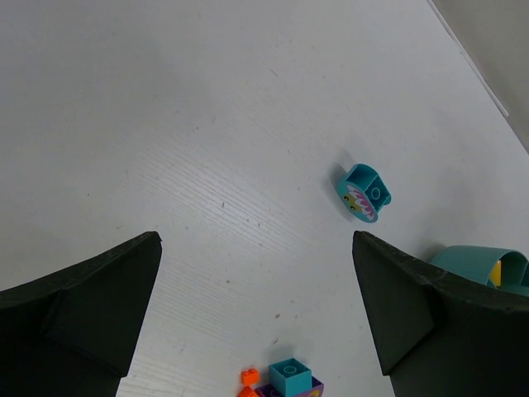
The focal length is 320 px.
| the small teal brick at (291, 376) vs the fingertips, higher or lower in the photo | Lower. |
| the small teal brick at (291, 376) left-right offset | 3 centimeters right. |
